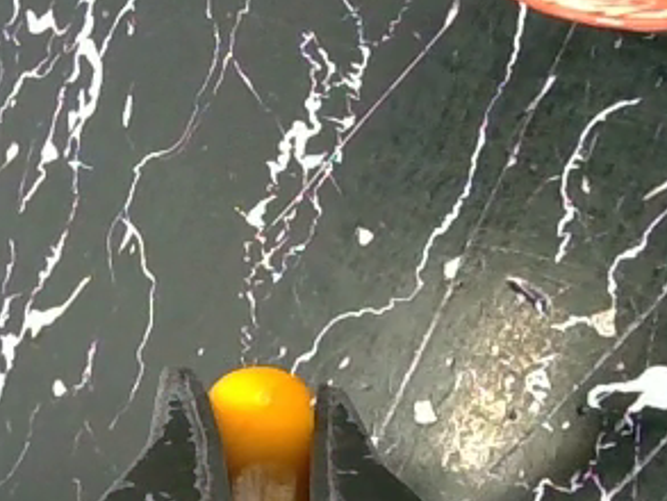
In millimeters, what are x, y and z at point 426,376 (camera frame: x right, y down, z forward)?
(23, 32, 223)

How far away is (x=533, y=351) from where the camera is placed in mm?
209

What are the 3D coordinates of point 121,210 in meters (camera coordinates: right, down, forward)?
(-0.069, -0.013, 0.288)

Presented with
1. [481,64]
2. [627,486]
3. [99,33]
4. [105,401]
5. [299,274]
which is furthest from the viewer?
[99,33]

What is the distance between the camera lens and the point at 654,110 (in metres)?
0.201

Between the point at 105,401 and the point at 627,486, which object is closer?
the point at 627,486

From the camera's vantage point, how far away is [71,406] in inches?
11.45

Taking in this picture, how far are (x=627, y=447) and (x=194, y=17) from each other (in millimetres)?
180

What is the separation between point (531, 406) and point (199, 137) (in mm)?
130

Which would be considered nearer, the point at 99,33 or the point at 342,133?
the point at 342,133

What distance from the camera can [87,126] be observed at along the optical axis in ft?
0.992

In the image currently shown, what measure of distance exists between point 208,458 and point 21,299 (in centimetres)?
22.3

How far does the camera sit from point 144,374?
0.900ft

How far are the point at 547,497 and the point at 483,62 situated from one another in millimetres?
106

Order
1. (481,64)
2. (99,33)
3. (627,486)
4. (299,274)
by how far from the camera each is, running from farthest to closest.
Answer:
(99,33)
(299,274)
(481,64)
(627,486)

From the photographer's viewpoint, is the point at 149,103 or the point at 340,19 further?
the point at 149,103

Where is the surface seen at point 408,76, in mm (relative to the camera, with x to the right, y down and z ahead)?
(19, -45, 236)

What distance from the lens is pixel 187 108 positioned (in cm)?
27.8

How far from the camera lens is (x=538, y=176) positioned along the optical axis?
0.214 meters

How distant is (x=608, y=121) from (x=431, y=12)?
0.057 metres

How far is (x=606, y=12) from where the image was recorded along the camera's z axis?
0.151m

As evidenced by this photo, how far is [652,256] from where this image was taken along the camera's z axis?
0.197 m

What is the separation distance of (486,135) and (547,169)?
0.018 metres
